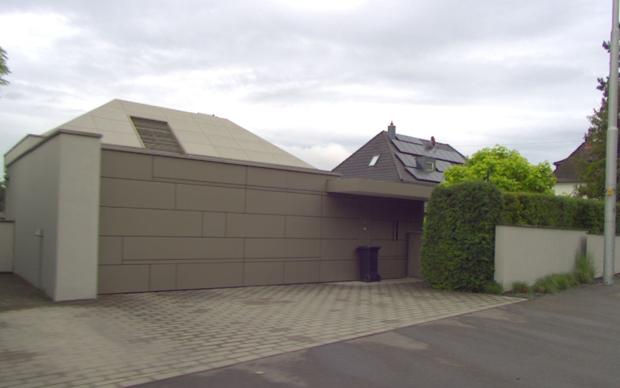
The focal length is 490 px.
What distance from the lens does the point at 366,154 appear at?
41.1 meters

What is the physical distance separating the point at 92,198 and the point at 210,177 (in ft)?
8.51

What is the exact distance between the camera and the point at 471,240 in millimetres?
10535

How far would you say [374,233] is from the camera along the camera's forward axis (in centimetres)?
1348

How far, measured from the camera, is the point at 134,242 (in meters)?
9.44

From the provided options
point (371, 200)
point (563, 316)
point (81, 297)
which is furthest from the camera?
point (371, 200)

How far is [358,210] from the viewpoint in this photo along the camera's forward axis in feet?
43.0

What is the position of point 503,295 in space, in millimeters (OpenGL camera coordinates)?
(3674, -1870, -9361)

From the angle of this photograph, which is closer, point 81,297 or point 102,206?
point 81,297

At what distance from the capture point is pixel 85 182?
27.9 feet

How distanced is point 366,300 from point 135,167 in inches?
198

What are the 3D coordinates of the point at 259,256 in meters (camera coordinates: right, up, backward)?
(-1.16, -1.37, -11.19)

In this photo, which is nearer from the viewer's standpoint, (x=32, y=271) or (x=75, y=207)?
(x=75, y=207)

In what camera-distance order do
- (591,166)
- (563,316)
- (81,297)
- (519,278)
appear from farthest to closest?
(591,166) → (519,278) → (81,297) → (563,316)

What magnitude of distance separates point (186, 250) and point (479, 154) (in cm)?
1329

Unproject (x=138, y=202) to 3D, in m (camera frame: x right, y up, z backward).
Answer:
(-3.35, -0.16, -9.51)

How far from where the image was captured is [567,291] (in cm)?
1025

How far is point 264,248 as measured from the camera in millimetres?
11286

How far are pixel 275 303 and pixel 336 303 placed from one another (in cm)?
104

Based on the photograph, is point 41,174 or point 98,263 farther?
point 41,174

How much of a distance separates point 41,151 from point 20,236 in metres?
3.21

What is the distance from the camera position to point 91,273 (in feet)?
27.9

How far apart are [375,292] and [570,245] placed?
659cm
